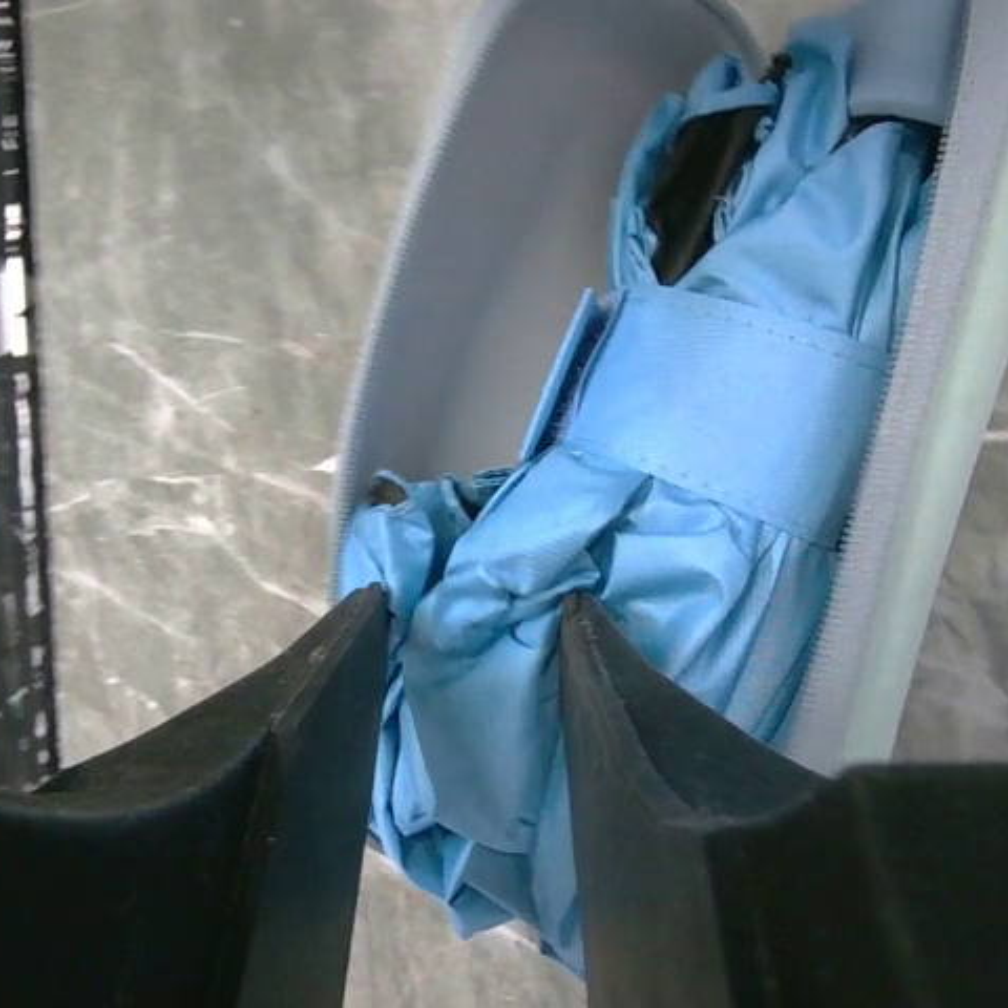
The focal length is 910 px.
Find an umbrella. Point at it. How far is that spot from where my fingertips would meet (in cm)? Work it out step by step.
Where the fingertips would meet: at (470, 614), depth ≈ 14.9 cm
Umbrella: at (670, 502), depth ≈ 14.0 cm
Ahead = object depth - fingertip depth = 14.0 - 14.9 = -0.9 cm
Right of the fingertips ≈ 3.1 cm
Down from the fingertips ≈ -1.8 cm
Straight-line distance = √(ahead² + right² + down²) = √((-0.9)² + 3.1² + (-1.8)²) = 3.7 cm
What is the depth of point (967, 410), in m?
0.121
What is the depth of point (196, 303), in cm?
26.0
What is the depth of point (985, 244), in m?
0.117
